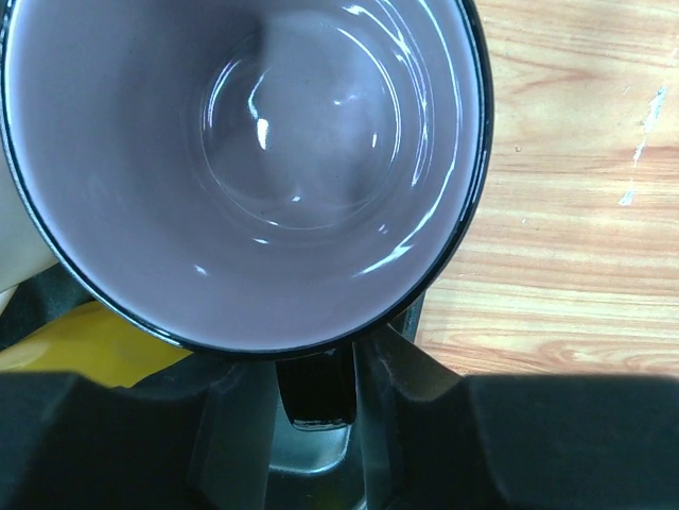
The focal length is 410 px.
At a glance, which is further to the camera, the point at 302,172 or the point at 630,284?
the point at 630,284

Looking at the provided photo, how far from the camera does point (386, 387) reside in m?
0.069

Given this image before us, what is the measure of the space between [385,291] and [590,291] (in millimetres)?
133

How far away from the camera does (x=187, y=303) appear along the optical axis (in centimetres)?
8.1

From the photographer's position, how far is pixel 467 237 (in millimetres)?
167

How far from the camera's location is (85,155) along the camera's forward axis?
8.0cm

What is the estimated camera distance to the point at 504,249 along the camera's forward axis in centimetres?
16.8

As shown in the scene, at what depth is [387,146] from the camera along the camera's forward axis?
140mm

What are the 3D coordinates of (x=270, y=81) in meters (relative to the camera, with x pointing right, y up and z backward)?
(-0.023, 0.058, -0.140)

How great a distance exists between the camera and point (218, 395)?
0.063m

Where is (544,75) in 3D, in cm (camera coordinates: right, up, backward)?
(7.4, 6.2, -14.5)

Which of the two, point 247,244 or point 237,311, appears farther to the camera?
point 247,244

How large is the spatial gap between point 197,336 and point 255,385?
0.018 metres

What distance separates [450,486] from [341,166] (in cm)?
12.4

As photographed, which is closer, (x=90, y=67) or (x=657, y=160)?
(x=90, y=67)

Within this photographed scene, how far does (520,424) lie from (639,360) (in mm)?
196

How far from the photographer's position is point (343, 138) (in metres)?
0.146

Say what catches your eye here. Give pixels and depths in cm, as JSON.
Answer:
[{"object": "glossy lavender cup", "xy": [245, 159], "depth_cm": 14.0}]
